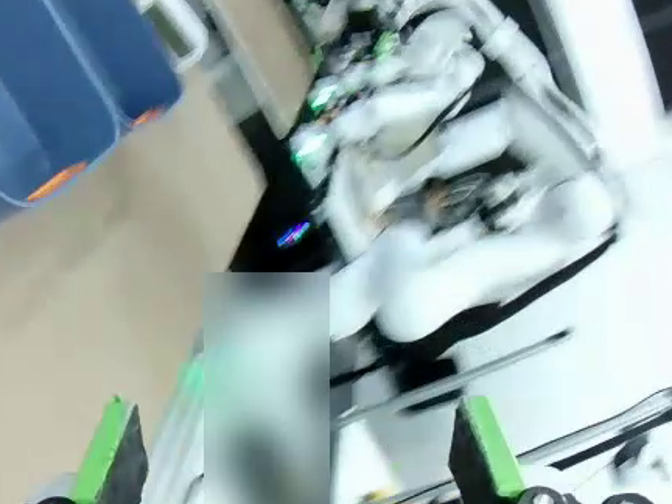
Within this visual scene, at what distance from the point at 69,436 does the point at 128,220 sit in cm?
27.0

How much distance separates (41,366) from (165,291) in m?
0.223

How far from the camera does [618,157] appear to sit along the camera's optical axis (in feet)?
12.996

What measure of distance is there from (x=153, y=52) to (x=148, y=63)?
0.015m

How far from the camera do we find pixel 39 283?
0.431m

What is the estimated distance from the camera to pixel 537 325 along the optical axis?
10.313ft

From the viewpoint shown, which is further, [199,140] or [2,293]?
[199,140]

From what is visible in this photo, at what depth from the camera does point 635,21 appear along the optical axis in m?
3.444

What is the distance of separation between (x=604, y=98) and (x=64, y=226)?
412.1 cm

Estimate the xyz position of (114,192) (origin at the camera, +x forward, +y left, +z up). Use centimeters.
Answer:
(58.7, 24.3, 6.7)

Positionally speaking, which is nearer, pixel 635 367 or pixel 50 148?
pixel 50 148

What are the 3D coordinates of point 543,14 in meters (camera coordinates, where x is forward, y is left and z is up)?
(3.613, -1.513, 1.675)

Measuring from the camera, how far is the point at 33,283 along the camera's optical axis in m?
0.424

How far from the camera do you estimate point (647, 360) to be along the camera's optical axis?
8.715 feet

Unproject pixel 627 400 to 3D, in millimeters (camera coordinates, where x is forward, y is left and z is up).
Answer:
(2566, -1508, -746)

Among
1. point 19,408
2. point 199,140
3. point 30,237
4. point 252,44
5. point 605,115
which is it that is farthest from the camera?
point 605,115

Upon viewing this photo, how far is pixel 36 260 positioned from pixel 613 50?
4152 millimetres

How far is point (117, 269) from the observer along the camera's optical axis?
54.3 centimetres

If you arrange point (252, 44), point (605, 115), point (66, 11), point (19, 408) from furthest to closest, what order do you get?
point (605, 115) → point (252, 44) → point (66, 11) → point (19, 408)

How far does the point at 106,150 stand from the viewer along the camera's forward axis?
1.429ft

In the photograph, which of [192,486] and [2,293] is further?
[192,486]

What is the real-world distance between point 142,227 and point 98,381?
216 mm

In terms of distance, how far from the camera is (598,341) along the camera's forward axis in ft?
9.512
